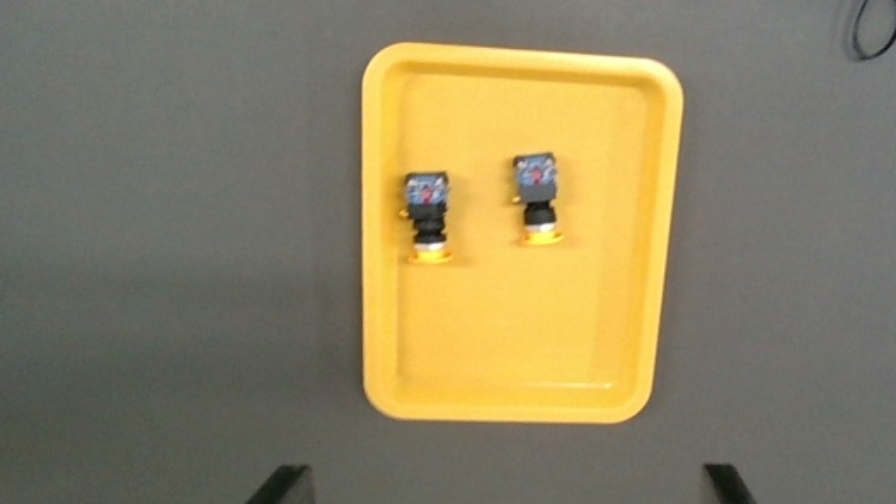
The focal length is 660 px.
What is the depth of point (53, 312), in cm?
59.3
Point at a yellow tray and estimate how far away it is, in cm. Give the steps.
Pixel: (511, 331)
Endpoints: (513, 419), (524, 51)
Apparent span = √((524 − 513)² + (419 − 51)²) = 368 px
Physical span ≈ 33.4 cm
Depth = focal length × physical span ÷ apparent span = 660 × 33.4 ÷ 368 = 59.9 cm
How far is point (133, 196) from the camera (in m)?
0.572
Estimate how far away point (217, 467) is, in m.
0.642
